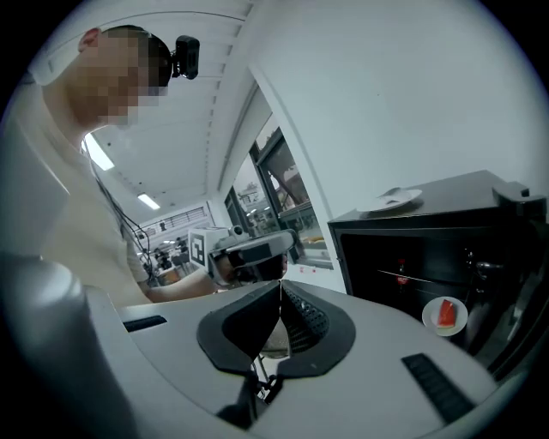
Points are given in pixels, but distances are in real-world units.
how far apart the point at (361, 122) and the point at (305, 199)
roughly 0.90 meters
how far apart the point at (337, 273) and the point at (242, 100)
roughly 2.02 meters
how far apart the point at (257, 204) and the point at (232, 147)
roughly 1.10 meters
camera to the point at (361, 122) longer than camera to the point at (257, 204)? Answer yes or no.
no
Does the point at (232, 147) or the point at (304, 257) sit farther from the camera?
the point at (232, 147)
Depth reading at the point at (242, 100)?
roughly 1.21 meters
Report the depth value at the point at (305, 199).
roughly 1.29 meters
